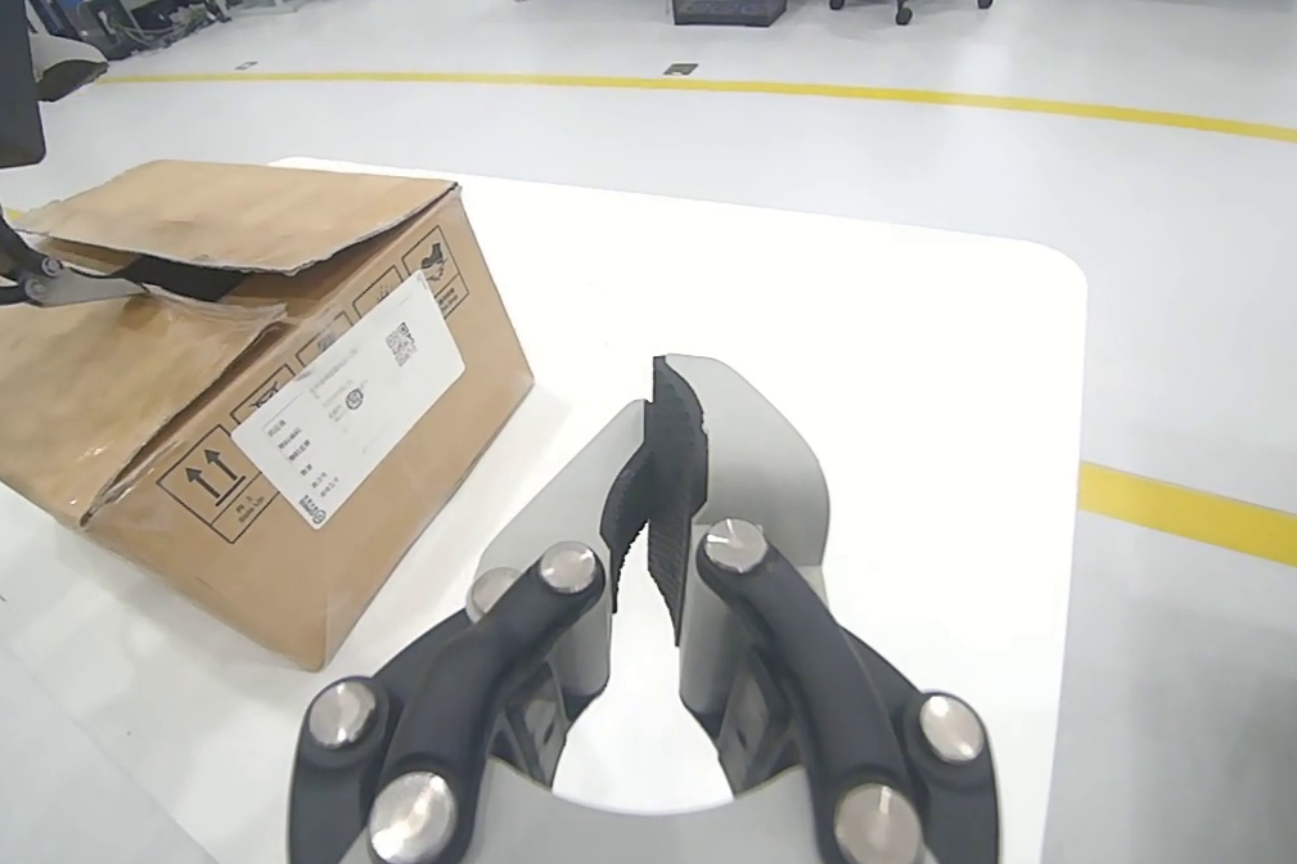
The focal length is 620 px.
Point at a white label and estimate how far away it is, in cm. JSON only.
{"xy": [337, 421], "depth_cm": 31.6}
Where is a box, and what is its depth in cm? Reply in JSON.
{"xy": [143, 421], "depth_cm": 24.5}
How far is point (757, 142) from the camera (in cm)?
192.4
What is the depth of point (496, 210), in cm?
65.6
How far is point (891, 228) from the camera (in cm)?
52.8
